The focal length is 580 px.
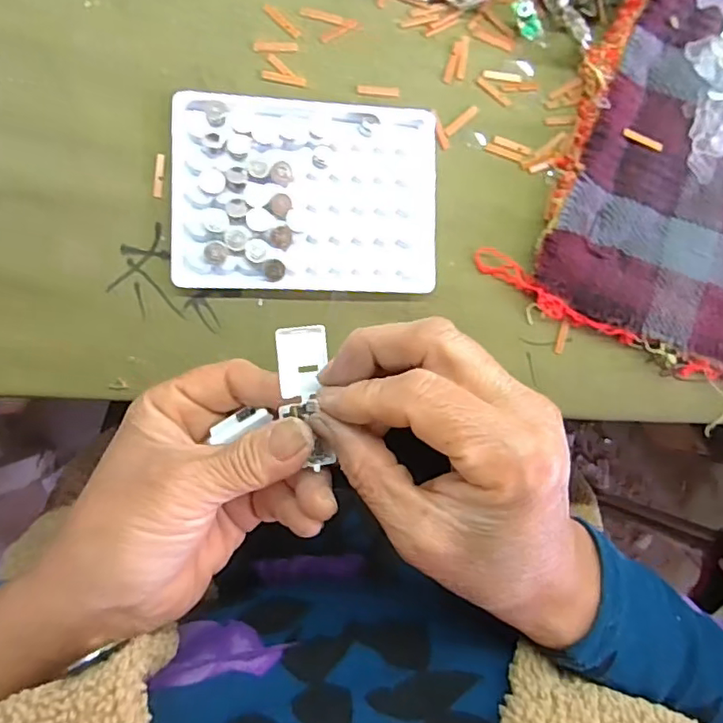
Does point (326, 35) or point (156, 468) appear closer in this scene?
point (156, 468)

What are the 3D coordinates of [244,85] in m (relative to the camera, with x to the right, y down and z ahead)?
(-0.059, -0.138, 0.293)

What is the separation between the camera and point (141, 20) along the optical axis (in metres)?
0.28

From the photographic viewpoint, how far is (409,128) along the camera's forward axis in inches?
11.91

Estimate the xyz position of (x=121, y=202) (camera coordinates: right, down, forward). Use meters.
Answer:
(-0.115, -0.077, 0.281)

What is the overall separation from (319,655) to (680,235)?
0.925ft

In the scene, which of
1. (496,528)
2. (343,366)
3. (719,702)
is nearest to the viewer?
(496,528)

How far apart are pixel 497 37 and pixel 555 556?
26.7 centimetres

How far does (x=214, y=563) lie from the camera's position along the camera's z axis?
25.0 cm

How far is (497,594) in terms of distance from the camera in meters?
0.21

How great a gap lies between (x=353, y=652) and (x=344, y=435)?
0.370 ft

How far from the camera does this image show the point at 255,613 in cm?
30.0

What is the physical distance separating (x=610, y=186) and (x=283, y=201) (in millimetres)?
172

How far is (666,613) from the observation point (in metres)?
0.26

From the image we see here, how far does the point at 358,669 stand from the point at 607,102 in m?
0.30

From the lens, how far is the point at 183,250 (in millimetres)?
283

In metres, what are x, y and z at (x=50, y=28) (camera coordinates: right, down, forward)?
(-0.148, -0.158, 0.277)

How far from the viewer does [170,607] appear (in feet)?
0.76

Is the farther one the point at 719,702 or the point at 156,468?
the point at 719,702

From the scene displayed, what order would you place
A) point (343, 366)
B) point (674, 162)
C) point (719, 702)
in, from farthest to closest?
1. point (674, 162)
2. point (719, 702)
3. point (343, 366)

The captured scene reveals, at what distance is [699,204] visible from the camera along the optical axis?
321 millimetres

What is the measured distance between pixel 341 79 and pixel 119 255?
0.14 m

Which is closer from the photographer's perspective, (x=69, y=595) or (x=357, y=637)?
(x=69, y=595)
